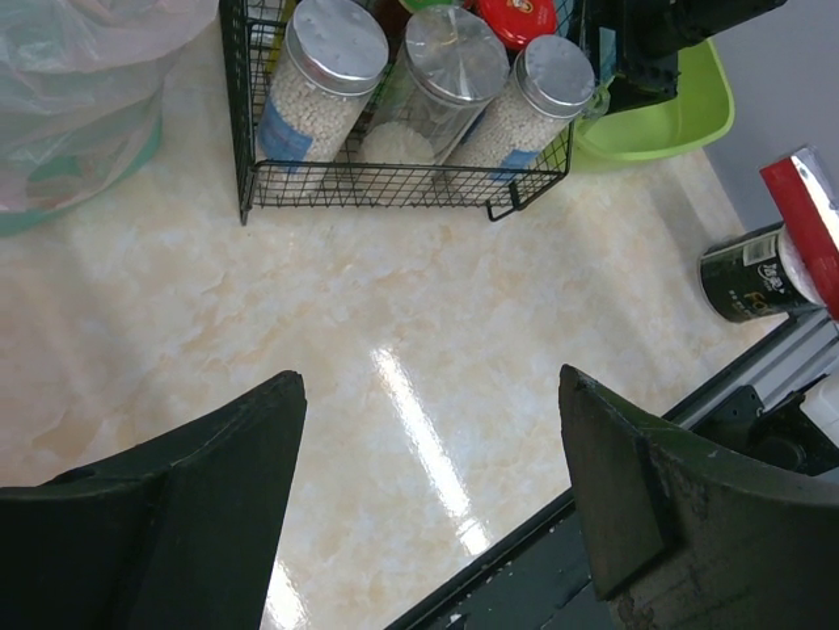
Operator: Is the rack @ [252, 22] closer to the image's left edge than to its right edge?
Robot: yes
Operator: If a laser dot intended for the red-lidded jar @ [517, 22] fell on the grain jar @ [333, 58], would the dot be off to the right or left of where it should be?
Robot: left
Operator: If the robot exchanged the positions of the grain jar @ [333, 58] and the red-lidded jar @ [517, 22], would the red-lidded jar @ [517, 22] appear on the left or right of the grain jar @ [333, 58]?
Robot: left
